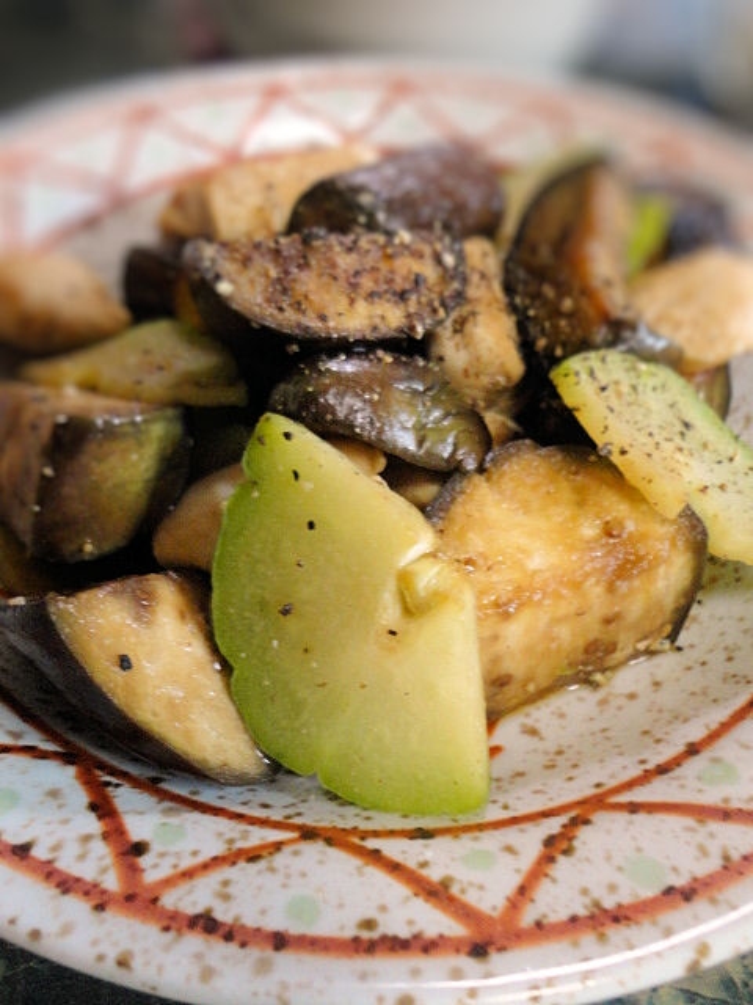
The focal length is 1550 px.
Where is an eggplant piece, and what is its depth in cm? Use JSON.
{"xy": [573, 286], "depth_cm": 23.5}
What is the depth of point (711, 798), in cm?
18.8
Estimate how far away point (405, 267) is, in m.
0.220
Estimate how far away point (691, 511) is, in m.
0.209
